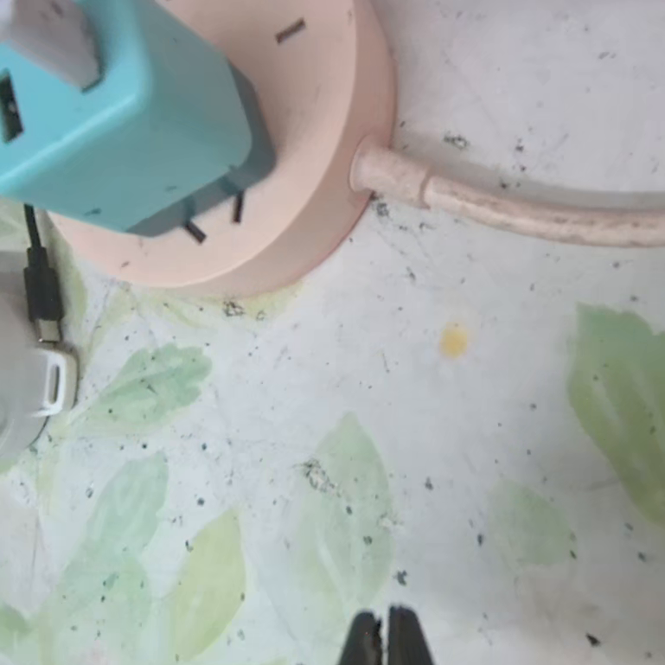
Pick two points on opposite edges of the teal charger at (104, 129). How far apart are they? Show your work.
True span ~ 4.7 cm
Opposite edges: (10, 197), (216, 49)
Span in the image = sqrt((216 - 10)**2 + (197 - 49)**2) = 254 px
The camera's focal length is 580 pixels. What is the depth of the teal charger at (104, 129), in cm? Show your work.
Depth = focal length * true span / span in the image = 580 * 4.7 / 254 = 10.7 cm
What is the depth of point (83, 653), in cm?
18.3
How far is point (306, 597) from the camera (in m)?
0.160
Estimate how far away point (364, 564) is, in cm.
15.5
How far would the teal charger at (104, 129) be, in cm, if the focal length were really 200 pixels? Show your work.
Depth = focal length * true span / span in the image = 200 * 4.7 / 254 = 3.7 cm
